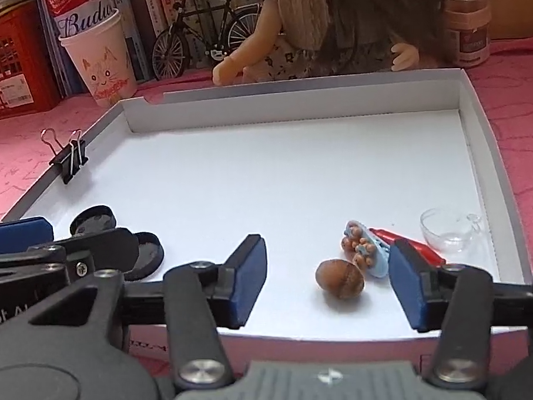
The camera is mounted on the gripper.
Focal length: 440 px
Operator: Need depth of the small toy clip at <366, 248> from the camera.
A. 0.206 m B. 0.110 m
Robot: A
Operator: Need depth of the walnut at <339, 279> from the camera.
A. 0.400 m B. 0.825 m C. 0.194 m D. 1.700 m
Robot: C
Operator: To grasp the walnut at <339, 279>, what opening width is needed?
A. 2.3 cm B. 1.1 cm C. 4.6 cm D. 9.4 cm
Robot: A
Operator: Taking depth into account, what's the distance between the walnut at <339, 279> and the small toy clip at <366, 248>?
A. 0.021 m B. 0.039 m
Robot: A
